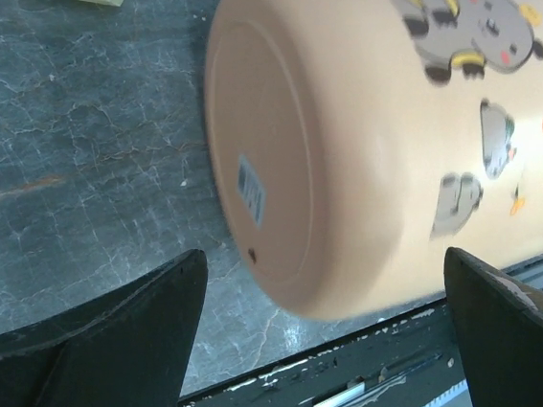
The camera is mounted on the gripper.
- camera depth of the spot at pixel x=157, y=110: 12 in
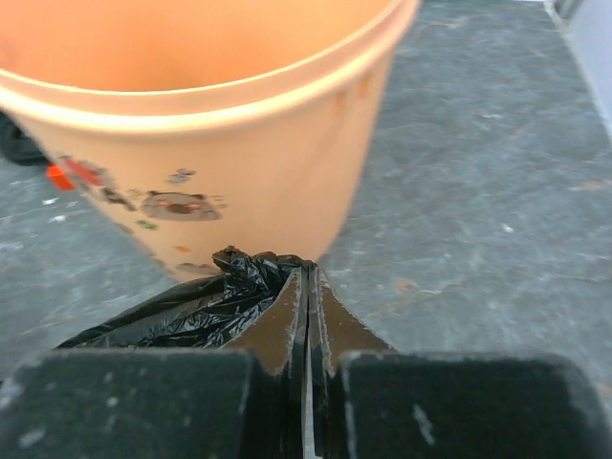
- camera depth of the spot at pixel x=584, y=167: 17 in
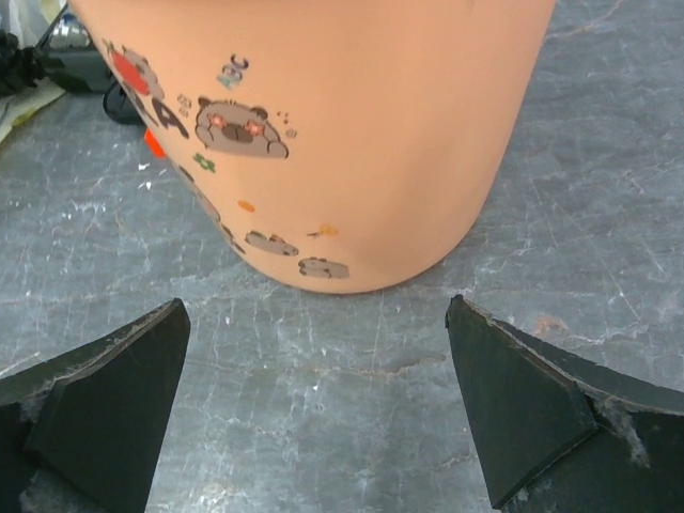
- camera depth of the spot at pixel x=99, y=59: 17 in
